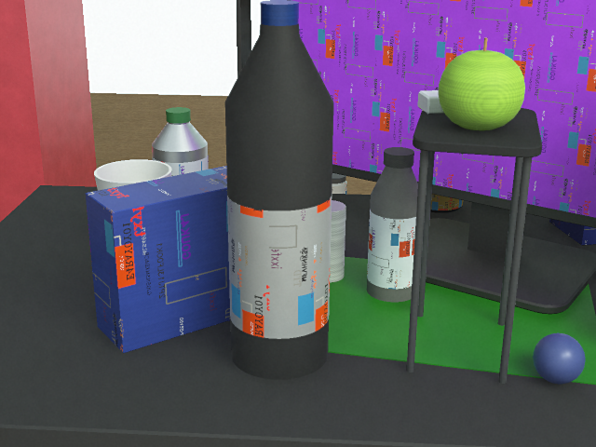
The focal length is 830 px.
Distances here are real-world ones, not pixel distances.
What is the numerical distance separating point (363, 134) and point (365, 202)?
17.5 centimetres

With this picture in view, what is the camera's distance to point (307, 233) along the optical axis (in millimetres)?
674

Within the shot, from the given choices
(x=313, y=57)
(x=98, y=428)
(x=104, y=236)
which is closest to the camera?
(x=98, y=428)

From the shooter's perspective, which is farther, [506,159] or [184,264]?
[506,159]

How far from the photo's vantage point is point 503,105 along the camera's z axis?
640 mm

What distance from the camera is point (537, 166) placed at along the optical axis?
0.87m

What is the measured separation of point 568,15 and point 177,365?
499mm

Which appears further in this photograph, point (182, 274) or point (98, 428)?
point (182, 274)

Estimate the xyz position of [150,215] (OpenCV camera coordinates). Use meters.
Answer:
(-0.129, -0.007, 0.729)

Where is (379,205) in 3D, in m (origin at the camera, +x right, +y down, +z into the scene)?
(0.081, -0.018, 0.825)

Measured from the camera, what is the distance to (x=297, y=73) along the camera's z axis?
0.64 m

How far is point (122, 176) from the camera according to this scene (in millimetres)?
964

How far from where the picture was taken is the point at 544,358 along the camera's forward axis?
0.70m

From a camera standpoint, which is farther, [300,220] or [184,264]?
[184,264]

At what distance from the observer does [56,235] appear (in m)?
1.02

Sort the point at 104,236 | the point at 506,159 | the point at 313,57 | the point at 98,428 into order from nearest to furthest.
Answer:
1. the point at 98,428
2. the point at 104,236
3. the point at 506,159
4. the point at 313,57

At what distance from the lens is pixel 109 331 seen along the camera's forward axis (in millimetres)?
776

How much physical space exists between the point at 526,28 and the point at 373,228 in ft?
0.83

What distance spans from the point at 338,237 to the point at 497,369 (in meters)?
0.23

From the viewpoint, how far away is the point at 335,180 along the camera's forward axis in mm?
2245

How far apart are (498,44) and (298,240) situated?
0.34 m

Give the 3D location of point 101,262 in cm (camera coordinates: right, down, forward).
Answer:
(-17.9, 3.5, 75.5)

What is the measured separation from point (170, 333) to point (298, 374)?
137 millimetres
